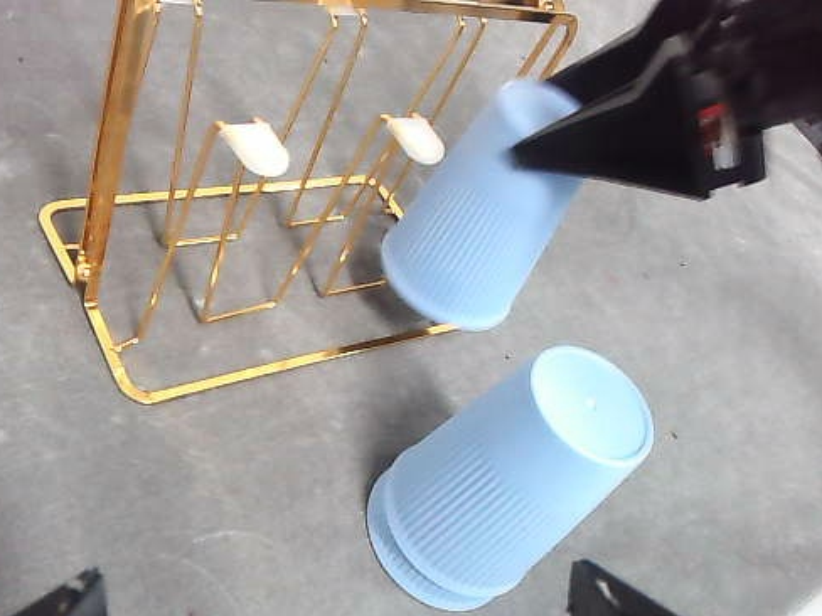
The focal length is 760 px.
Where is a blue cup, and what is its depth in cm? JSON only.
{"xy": [479, 500], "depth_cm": 31.9}
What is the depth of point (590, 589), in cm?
11.2
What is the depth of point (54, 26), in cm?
48.9
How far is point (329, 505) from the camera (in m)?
0.382
